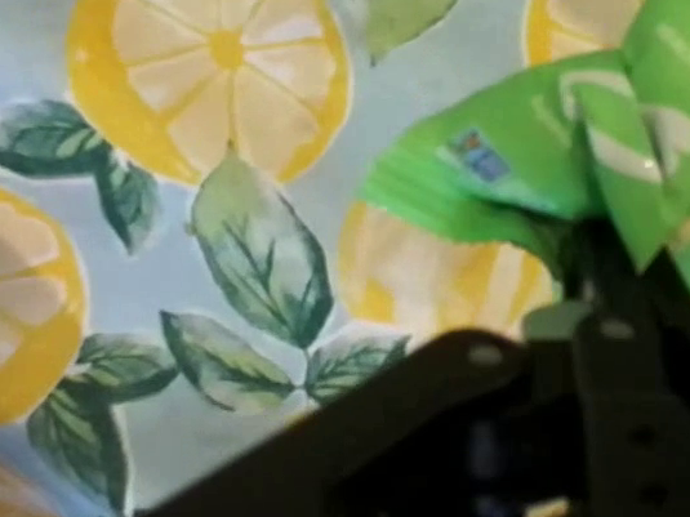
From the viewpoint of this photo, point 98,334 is 12 in away.
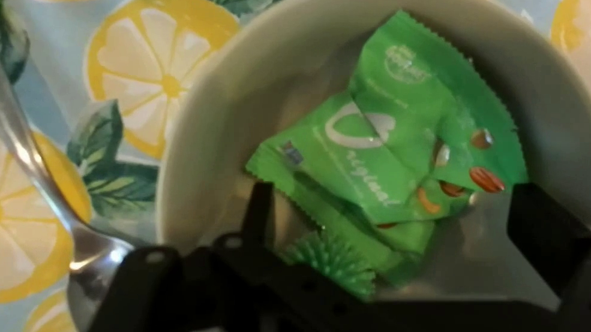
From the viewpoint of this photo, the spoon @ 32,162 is 8 in away.
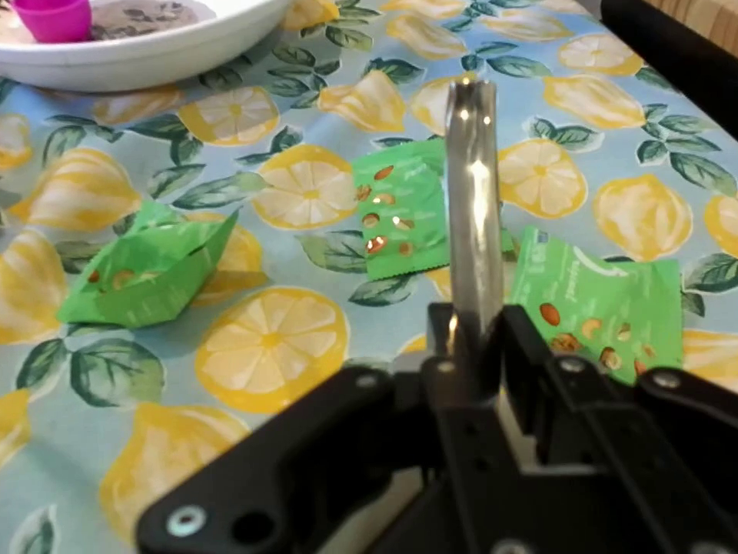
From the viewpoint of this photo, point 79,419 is 11 in away.
